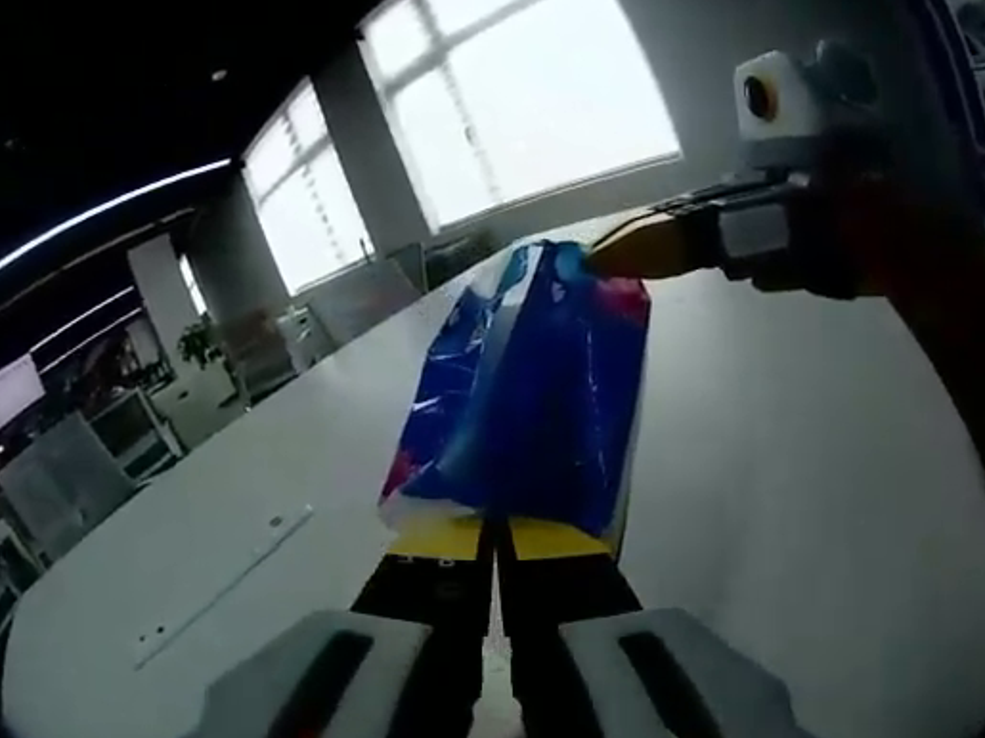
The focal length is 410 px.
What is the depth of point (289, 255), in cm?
402.3
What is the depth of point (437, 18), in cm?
212.3
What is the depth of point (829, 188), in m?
0.131
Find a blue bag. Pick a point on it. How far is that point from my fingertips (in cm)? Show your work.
Where the fingertips would meet: pixel (497, 482), depth ≈ 12.4 cm
Blue bag: pixel (519, 423), depth ≈ 12.4 cm
Forward = object depth - fingertip depth = 12.4 - 12.4 = 0.0 cm
Right of the fingertips ≈ 0.7 cm
Down from the fingertips ≈ -2.0 cm
Total distance = √(forward² + right² + down²) = √(0.0² + 0.7² + (-2.0)²) = 2.1 cm
